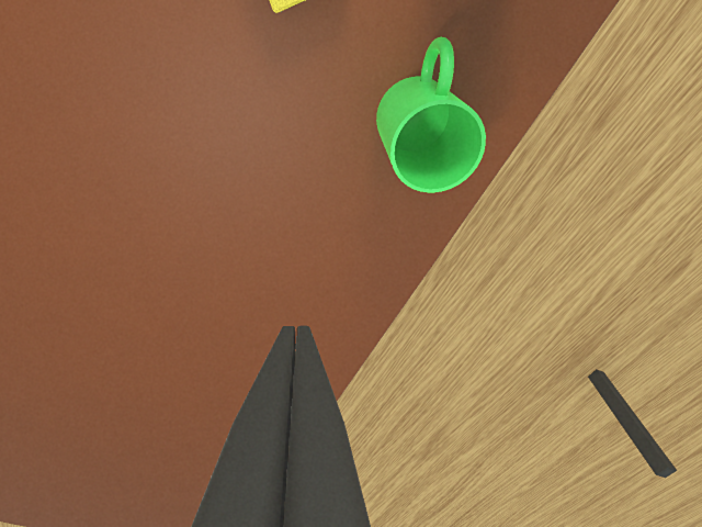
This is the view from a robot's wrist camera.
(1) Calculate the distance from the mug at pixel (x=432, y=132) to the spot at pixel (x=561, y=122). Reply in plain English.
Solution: Taking depth into account, the mug at pixel (x=432, y=132) and the spot at pixel (x=561, y=122) are 110.7 centimeters apart.
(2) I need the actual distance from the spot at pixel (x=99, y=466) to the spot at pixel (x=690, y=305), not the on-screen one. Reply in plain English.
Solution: Straight-line distance, the spot at pixel (x=99, y=466) to the spot at pixel (x=690, y=305): 209.3 centimeters.
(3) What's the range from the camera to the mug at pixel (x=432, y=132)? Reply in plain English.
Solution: The mug at pixel (x=432, y=132) lies at roughly 42.2 centimeters from the camera.
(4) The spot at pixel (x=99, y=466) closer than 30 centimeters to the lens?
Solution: no
